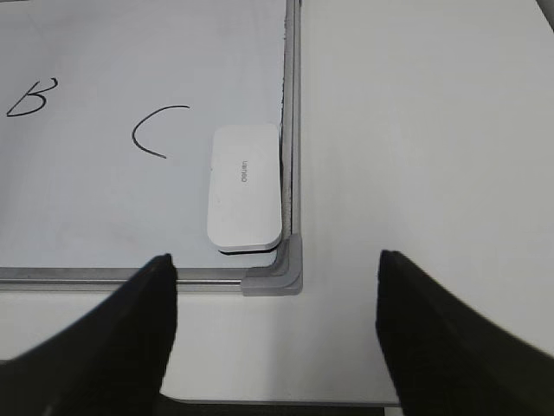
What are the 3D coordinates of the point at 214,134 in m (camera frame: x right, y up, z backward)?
(-0.063, 0.056, -0.414)

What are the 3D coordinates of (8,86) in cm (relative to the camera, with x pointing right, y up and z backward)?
(-32.4, 12.7, -51.3)

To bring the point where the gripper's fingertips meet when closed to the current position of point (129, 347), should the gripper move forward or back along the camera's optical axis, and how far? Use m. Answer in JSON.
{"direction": "back", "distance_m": 0.036}

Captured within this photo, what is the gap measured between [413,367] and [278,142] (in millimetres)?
315

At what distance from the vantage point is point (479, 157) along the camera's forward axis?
0.409 metres

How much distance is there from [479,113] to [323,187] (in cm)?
18.5

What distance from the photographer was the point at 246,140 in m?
0.398

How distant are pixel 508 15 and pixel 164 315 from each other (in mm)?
584

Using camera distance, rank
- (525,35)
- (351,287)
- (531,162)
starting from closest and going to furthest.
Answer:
(351,287) → (531,162) → (525,35)

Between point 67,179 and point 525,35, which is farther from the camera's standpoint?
point 525,35

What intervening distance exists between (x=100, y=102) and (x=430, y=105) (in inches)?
14.29

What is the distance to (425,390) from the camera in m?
0.087

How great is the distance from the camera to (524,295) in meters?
0.329

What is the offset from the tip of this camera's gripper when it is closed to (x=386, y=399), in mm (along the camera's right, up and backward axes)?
(76, -118, -176)

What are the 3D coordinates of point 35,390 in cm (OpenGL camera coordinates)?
(-3.6, -2.9, -6.2)

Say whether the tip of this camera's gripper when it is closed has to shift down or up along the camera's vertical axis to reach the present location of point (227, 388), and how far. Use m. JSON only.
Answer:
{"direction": "down", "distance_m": 0.116}

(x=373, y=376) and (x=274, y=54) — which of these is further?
(x=274, y=54)

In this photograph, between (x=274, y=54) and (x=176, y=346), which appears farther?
(x=274, y=54)

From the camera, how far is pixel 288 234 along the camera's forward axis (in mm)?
363

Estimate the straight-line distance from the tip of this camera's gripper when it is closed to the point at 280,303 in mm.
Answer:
229

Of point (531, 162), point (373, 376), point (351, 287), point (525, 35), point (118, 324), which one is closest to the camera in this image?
point (118, 324)

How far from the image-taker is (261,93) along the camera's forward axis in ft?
1.537

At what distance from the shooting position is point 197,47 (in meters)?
0.528

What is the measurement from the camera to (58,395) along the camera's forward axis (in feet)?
0.200

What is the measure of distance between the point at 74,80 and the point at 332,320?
16.10 inches

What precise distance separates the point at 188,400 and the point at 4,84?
0.437 meters

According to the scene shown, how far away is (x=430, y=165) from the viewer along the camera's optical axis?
407mm
